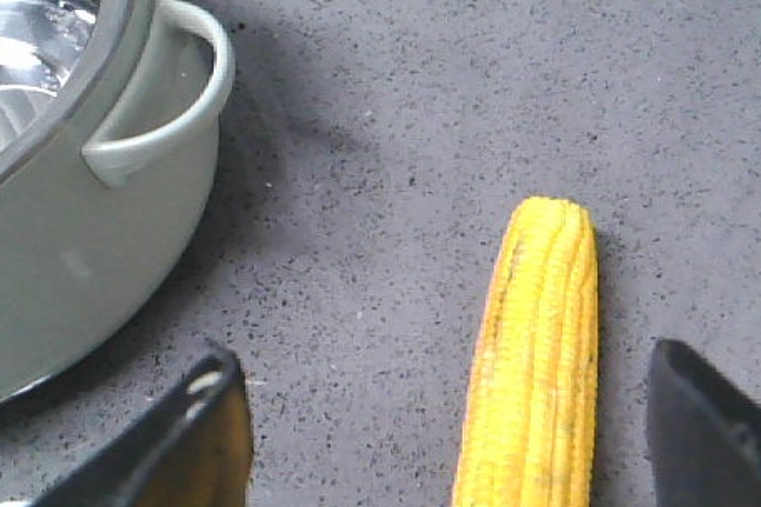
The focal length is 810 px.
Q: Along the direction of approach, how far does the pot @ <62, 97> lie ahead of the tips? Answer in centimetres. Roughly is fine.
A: 17
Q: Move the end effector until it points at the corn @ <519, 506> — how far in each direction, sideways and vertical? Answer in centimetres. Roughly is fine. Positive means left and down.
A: (-3, +14)
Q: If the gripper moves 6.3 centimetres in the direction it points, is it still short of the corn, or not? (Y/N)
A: Y.
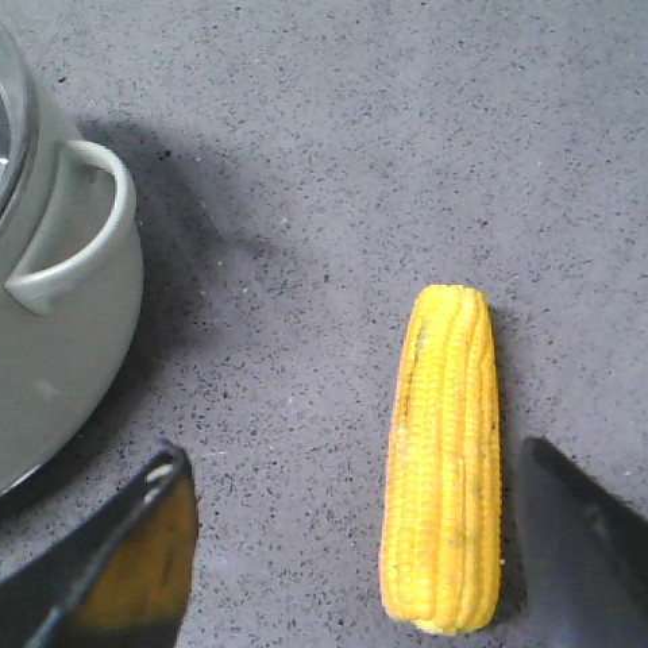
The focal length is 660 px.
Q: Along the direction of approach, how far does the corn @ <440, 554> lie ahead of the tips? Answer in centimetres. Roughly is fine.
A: 11
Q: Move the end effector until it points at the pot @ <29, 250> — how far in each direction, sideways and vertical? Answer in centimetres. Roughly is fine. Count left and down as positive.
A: (+12, +0)
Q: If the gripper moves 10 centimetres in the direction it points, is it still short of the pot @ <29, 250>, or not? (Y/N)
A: Y.
